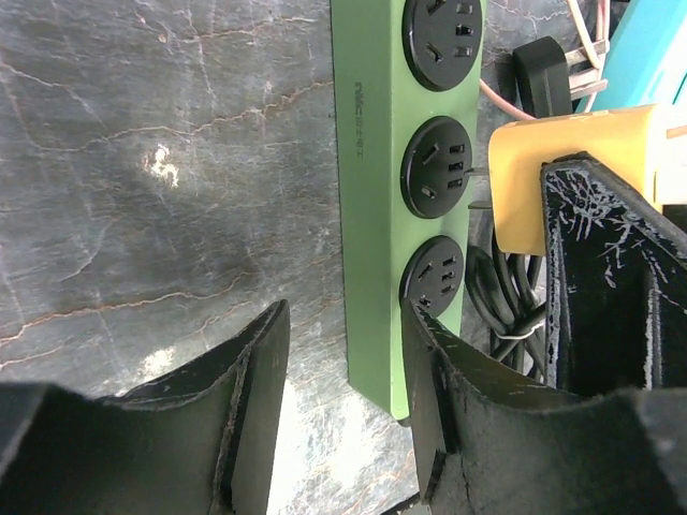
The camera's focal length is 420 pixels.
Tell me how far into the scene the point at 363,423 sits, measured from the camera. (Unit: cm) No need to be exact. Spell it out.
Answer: Twenty-two centimetres
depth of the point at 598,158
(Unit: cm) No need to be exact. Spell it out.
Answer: Eleven centimetres
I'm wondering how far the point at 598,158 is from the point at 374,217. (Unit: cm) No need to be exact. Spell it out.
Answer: Seven centimetres
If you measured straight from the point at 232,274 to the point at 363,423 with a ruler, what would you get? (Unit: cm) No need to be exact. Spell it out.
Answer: Twelve centimetres
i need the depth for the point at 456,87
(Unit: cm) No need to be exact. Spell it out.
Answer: Fifteen centimetres
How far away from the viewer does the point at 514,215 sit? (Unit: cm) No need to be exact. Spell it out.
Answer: Thirteen centimetres
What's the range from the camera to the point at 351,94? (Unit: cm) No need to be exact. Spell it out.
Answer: Fourteen centimetres
